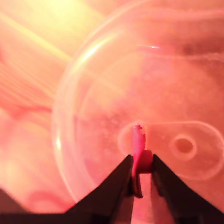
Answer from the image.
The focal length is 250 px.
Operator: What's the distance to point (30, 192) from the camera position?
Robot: 0.300 m
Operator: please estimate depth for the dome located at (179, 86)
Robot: 0.203 m
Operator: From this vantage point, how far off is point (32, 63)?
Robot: 0.267 m
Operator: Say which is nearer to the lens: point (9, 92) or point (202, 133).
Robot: point (202, 133)
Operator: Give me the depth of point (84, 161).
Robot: 0.260 m
